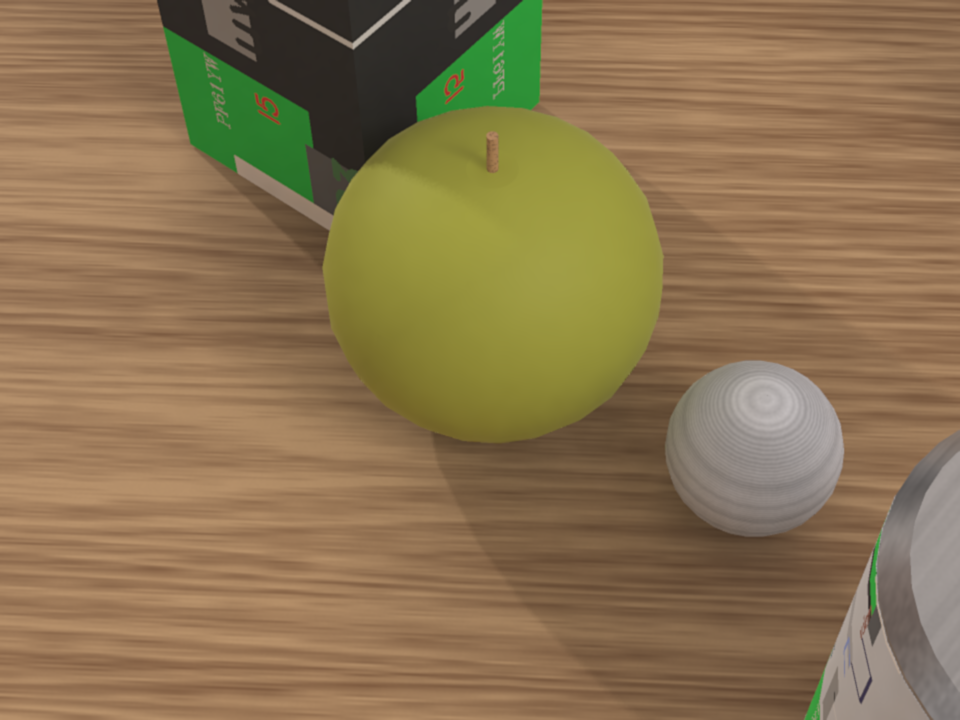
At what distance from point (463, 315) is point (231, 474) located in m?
0.08

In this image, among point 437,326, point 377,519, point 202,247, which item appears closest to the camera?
point 437,326

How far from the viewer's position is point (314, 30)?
355 millimetres

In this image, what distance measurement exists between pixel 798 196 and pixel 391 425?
0.13m

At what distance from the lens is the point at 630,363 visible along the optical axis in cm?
34.9

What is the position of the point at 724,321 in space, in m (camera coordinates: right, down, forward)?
(0.063, -0.010, 0.398)

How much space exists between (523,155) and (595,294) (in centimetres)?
3.4

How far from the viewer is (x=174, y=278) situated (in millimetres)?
409

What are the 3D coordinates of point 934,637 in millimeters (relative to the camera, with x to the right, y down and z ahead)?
(66, 41, 227)

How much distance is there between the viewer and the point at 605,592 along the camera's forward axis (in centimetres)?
35.4

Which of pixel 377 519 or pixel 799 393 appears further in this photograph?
pixel 377 519

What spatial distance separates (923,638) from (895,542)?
0.056 feet

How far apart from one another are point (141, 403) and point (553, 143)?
12.5 cm

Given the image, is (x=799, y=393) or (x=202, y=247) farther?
(x=202, y=247)

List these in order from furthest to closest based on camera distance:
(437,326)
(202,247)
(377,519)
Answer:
1. (202,247)
2. (377,519)
3. (437,326)

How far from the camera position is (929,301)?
15.81 inches

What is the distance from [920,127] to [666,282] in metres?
0.09

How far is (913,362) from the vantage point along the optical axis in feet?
1.28

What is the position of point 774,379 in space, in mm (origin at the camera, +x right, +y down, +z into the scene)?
(65, 4, 341)

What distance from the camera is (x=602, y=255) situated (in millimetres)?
331

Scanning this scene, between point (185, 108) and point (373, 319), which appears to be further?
point (185, 108)

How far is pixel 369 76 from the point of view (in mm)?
362

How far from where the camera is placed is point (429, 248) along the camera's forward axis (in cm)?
32.7
